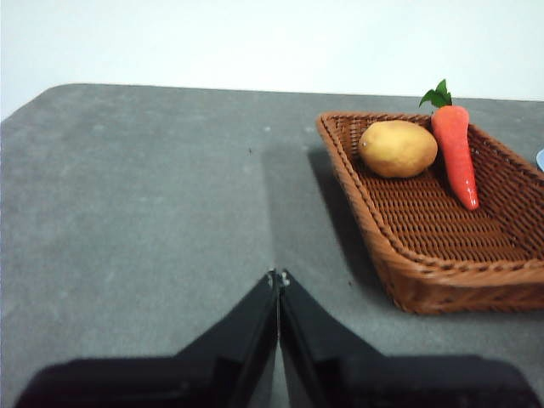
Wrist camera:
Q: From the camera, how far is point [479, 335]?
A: 10.8in
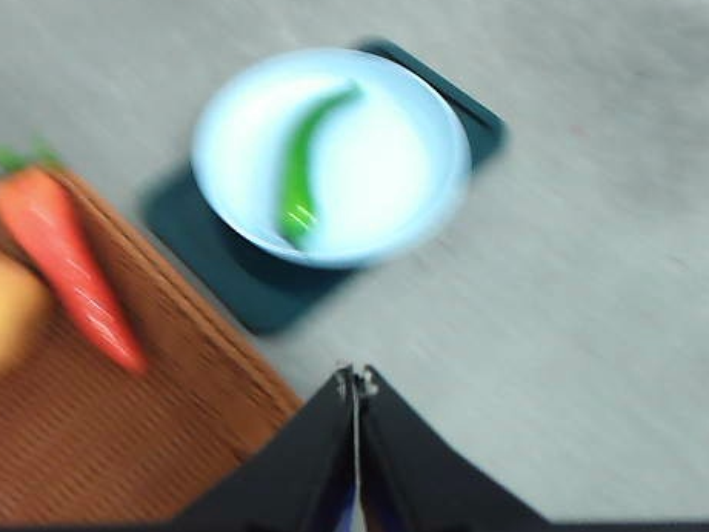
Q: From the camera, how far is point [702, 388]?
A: 17.9in
